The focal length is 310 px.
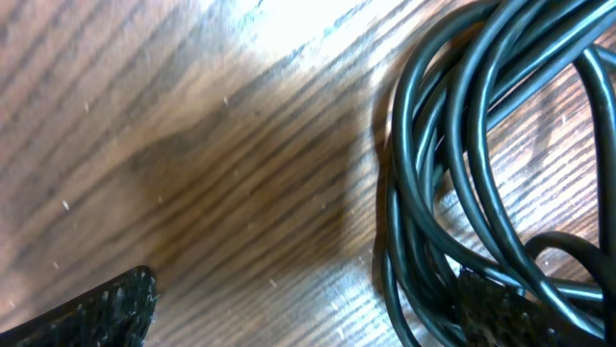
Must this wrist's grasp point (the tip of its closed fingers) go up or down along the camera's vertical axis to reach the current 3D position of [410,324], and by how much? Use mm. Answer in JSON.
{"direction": "down", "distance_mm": 20}

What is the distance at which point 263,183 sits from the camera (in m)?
0.09

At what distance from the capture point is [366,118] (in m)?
0.09

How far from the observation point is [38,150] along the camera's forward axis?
85 millimetres

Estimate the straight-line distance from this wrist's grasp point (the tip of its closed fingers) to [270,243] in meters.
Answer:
0.02

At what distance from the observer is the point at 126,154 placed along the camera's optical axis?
0.09 metres

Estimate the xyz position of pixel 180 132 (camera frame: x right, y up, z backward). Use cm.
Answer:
(-3.6, 1.2, -8.7)

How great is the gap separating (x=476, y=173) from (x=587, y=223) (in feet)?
0.20

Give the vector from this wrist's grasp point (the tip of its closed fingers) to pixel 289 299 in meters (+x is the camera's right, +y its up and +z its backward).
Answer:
(-0.006, -0.008, -0.009)

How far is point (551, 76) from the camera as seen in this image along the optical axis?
0.274 feet

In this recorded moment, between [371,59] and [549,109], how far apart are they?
0.06 m

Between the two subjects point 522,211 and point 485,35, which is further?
point 522,211

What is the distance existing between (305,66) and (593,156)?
0.10m

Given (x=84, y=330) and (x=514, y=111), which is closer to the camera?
(x=84, y=330)

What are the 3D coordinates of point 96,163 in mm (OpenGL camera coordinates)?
(-60, 3, -87)

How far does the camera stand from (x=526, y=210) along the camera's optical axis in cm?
10.4

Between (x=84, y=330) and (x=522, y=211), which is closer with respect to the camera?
(x=84, y=330)

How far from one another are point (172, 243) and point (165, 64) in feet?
0.17

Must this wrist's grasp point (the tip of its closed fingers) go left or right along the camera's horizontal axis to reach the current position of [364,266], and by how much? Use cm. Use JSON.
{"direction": "right", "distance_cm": 1.9}

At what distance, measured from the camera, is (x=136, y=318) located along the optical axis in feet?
0.28

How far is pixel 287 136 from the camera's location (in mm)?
91

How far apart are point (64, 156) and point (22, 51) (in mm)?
28

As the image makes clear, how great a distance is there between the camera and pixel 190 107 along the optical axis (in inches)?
3.39

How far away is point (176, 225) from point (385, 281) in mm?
68

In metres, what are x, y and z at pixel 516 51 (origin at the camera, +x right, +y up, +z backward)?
(0.056, 0.033, -0.083)
